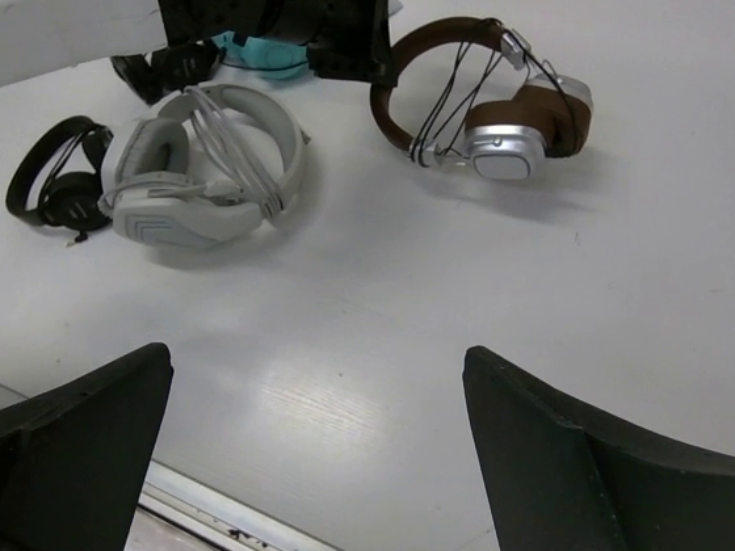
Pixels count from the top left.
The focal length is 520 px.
Along where the gripper points, the separation between its tips and the headphones at (158, 205) is 29 centimetres.
With respect to the fingers, the headphones at (158, 205) is located on the left.
